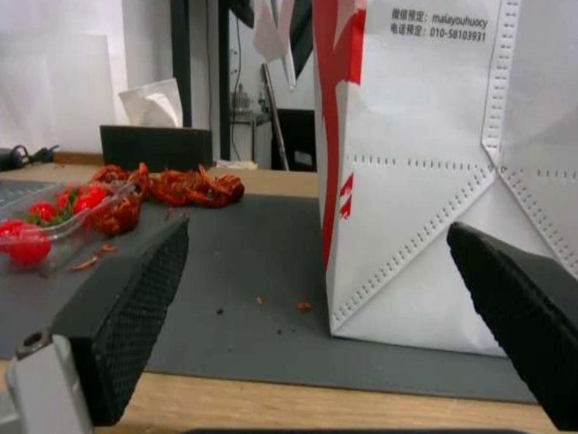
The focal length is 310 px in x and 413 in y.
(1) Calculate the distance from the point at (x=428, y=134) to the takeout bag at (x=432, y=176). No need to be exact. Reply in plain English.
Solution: It's about 2 cm.
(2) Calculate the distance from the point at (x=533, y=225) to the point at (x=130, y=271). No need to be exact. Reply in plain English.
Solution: It's about 23 cm.
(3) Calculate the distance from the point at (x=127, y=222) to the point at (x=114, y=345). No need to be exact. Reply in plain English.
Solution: It's about 36 cm.
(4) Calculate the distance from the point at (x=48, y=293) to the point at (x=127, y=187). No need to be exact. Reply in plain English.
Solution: It's about 20 cm.
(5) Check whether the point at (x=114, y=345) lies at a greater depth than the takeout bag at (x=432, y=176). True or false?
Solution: false
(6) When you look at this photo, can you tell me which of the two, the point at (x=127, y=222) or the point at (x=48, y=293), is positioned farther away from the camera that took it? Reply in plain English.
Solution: The point at (x=127, y=222) is the farther one.
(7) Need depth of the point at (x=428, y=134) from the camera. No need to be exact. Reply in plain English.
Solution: I'd say 19 cm.
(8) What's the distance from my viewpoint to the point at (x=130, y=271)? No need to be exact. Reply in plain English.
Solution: 9 cm, roughly.
